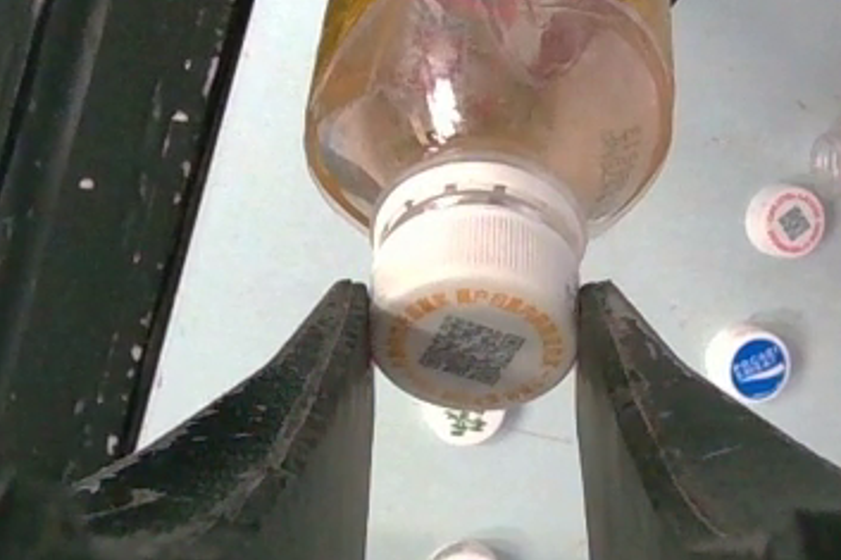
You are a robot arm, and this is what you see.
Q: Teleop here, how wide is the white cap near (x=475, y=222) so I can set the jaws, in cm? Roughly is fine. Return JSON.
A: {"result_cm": 3}
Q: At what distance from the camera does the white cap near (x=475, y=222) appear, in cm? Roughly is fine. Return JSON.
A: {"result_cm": 14}
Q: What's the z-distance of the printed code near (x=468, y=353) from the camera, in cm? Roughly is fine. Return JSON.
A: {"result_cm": 14}
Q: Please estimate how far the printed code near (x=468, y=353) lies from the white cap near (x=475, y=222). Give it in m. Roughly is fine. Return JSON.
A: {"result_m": 0.02}
